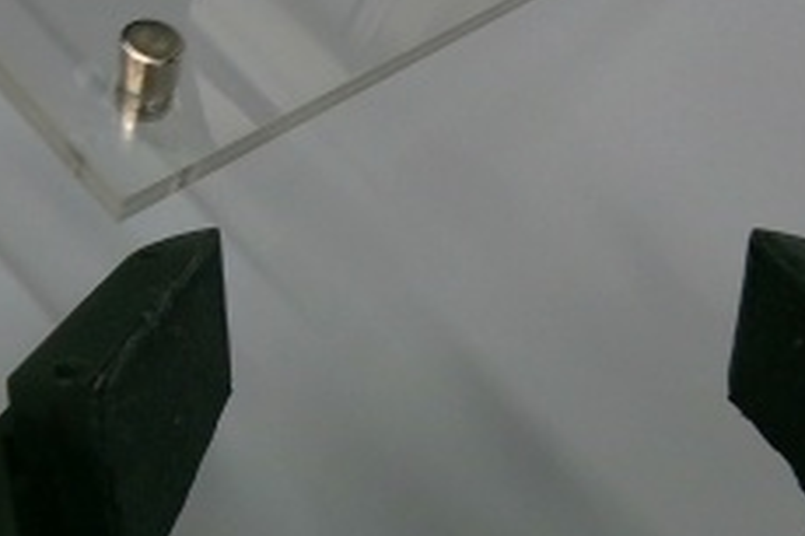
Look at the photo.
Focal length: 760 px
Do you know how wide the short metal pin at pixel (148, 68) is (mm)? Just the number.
11
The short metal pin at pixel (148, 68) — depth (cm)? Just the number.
14.4
